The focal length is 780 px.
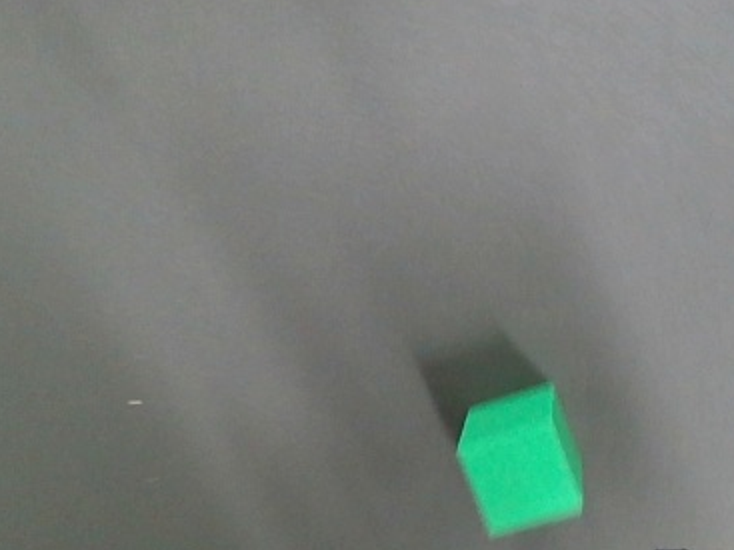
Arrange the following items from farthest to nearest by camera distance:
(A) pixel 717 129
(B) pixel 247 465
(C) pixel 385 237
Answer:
(B) pixel 247 465, (C) pixel 385 237, (A) pixel 717 129

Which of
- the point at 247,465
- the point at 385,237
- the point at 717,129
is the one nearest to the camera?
the point at 717,129

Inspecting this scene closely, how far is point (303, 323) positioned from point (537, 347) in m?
0.089

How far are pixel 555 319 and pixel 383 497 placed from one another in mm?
100

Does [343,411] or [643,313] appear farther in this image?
[343,411]

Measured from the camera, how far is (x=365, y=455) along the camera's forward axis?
306 millimetres

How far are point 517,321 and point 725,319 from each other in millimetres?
75

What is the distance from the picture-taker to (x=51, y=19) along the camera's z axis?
292 millimetres

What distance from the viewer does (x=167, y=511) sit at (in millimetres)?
329

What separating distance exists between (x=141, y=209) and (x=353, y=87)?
9.3 cm

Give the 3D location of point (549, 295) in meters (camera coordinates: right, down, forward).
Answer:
(0.066, 0.007, 0.277)

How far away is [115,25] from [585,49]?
16.3 centimetres

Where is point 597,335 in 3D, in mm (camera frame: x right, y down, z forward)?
(84, 22, 275)

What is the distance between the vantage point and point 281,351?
0.306m

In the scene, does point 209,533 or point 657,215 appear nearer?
point 657,215

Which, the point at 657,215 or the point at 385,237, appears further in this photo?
the point at 385,237

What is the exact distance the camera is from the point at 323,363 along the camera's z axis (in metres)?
0.303

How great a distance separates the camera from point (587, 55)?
0.256 metres

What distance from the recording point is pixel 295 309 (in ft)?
0.988

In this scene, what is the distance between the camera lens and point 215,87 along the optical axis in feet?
0.938

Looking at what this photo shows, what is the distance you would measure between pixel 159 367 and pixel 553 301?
0.156 metres

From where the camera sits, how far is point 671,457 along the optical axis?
0.905 feet

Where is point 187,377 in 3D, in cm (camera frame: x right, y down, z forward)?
(-7.0, 4.0, 31.6)
